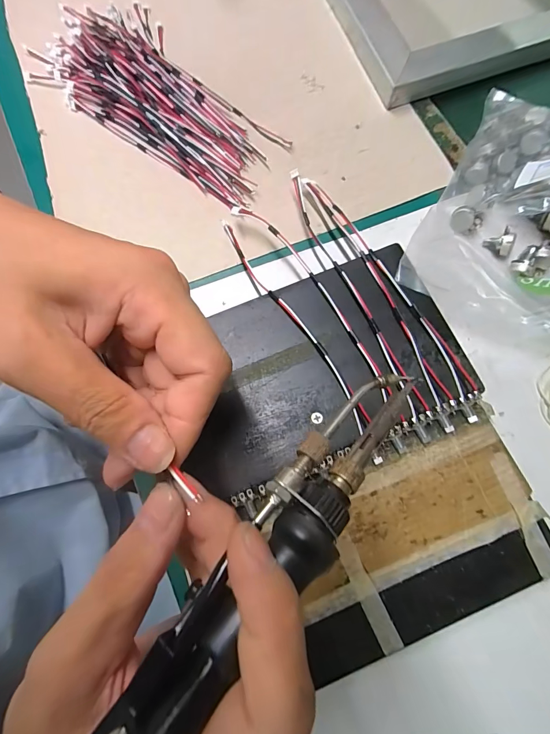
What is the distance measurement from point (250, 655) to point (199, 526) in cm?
4.5

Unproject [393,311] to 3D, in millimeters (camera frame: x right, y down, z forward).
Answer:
(77, -36, 229)

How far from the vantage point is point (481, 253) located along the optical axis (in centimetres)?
26.7

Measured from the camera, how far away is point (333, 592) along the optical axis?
20.8 centimetres

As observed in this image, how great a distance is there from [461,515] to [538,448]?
0.07 meters

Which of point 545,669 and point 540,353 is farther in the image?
point 540,353

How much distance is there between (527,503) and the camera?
0.706ft

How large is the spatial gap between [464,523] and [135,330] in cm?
21.5

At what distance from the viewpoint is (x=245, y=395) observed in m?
0.22

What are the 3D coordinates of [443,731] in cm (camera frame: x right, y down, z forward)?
(9.5, 20.5, 19.8)

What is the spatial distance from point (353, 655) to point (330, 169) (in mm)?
344

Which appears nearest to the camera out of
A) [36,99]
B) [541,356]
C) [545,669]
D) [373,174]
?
[545,669]

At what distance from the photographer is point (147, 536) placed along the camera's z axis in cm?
11.9

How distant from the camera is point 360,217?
28.4cm

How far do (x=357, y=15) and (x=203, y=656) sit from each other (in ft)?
1.55

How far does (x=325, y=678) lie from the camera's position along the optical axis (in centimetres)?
19.7

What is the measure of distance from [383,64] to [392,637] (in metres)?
0.43

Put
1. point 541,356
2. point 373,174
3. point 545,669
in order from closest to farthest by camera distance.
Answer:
point 545,669 → point 541,356 → point 373,174

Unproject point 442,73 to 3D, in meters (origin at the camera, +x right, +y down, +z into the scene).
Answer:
(0.140, -0.245, 0.294)

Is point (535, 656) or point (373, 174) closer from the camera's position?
point (535, 656)

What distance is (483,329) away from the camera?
0.826 ft

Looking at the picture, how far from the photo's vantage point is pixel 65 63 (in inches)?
12.62
